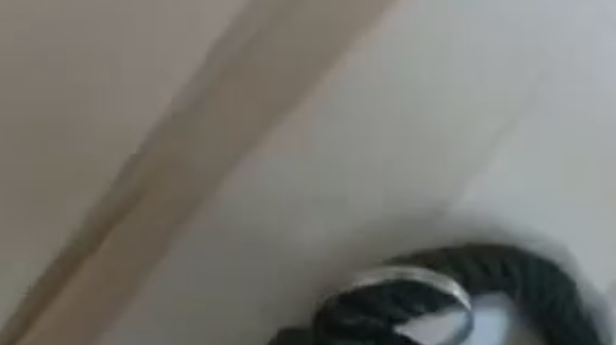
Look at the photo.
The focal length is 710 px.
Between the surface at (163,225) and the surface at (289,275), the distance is 1.6 centimeters.
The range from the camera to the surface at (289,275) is 8.3 centimeters.
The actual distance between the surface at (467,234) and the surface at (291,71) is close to 3.2 centimeters.
